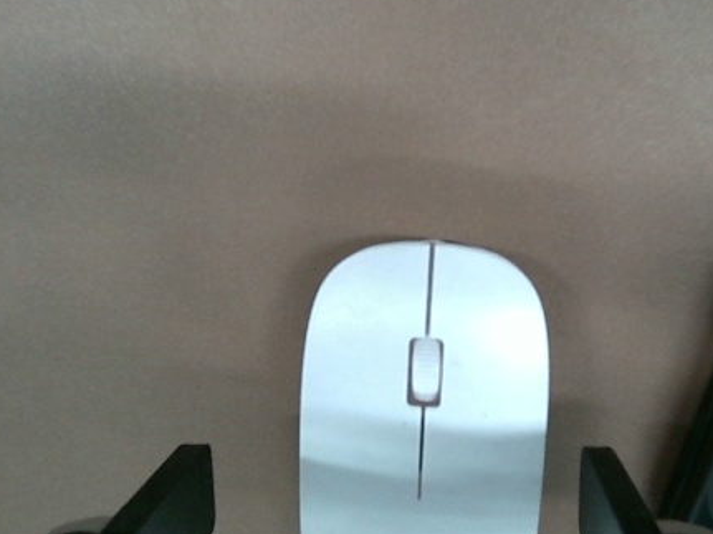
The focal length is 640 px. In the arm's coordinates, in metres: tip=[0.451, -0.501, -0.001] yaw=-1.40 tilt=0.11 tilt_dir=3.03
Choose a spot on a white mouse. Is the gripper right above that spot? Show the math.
White mouse: pixel (424, 430)
Going straight down, the gripper lands at: (396, 489)
Gap right in the image ~ 0.009 m
Gap up in the image ~ 0.028 m
Image right, in the arm's axes = (cos(yaw), sin(yaw)) = (cos(-1.40), sin(-1.40)) = (0.170, -0.985)
Image up, in the arm's axes = (-sin(yaw), cos(yaw)) = (0.985, 0.170)
Move = gap right * image right + gap up * image up = 0.009 * (0.170, -0.985) + 0.028 * (0.985, 0.170) = (0.029, -0.004) m
Target = tip + move = (0.451, -0.501) + (0.029, -0.004) = (0.480, -0.505) m
Distance to move = sqrt(0.029**2 + (-0.004)**2) = 0.029 m
Lined up (within 0.02 m)? 0.029 >= 0.02, so no
